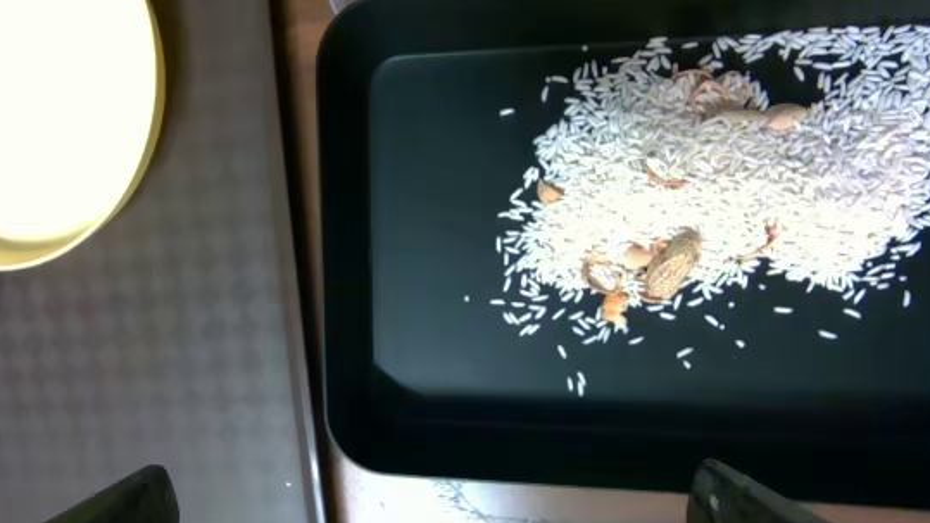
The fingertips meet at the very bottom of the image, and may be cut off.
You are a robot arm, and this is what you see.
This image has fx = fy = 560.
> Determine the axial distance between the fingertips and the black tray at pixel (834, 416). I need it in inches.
about 4.8 inches
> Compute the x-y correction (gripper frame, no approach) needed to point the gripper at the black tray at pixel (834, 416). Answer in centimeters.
17.3 centimeters right, 6.7 centimeters down
